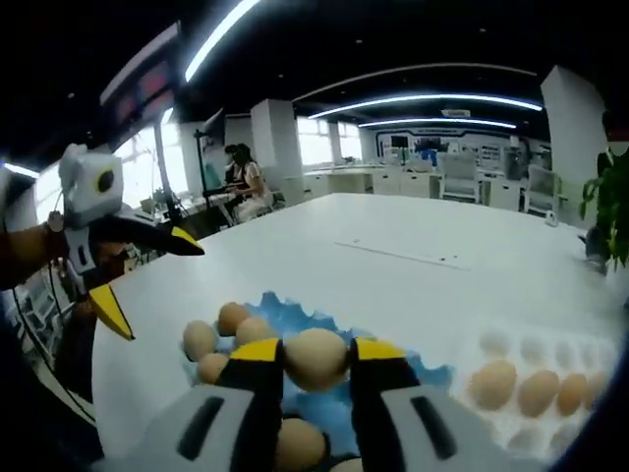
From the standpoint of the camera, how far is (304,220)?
2.262 ft

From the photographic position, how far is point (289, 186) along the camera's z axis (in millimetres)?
3662

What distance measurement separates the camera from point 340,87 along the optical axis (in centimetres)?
353.3

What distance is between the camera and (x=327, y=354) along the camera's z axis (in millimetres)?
99

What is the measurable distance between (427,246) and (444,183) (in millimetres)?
2090

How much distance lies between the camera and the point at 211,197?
1931 mm

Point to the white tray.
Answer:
(550, 352)

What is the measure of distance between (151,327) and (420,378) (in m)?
0.373

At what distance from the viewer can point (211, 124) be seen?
4.793 ft

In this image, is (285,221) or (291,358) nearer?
(291,358)

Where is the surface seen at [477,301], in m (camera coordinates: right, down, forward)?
(0.225, 0.082, 0.218)

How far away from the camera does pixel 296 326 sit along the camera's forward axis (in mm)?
219

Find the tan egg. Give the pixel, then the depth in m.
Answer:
(315, 359), 0.097 m

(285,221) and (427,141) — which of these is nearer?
(285,221)

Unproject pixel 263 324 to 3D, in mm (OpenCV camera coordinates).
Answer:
(-51, 78, 181)

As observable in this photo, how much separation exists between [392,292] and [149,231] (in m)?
0.329

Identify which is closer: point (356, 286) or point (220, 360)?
point (220, 360)

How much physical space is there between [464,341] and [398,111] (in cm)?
677.8

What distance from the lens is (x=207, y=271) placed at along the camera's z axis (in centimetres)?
41.1
